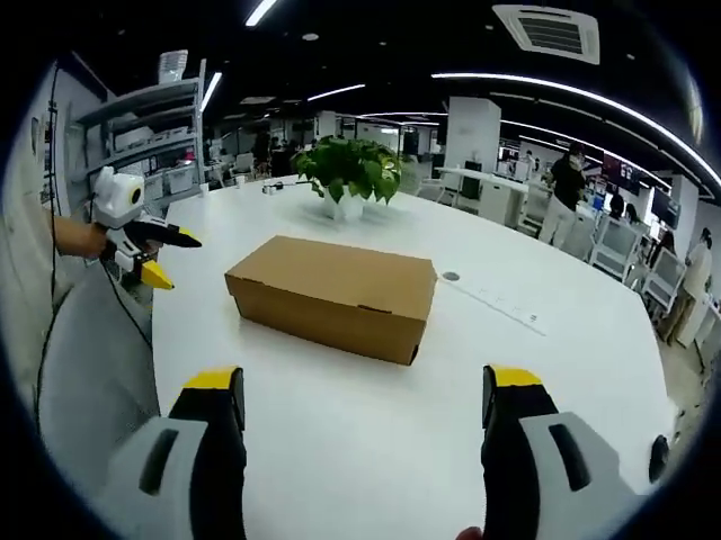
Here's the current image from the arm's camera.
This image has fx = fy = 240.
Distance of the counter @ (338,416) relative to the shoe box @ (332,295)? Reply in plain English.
Approximately 0.149 m.

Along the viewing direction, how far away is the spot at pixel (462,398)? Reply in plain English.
Maybe 0.250 m.

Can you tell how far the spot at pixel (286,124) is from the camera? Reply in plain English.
About 5.683 m.

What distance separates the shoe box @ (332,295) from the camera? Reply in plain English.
Roughly 0.289 m from the viewpoint.

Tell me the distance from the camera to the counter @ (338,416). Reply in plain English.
That's 0.233 m.

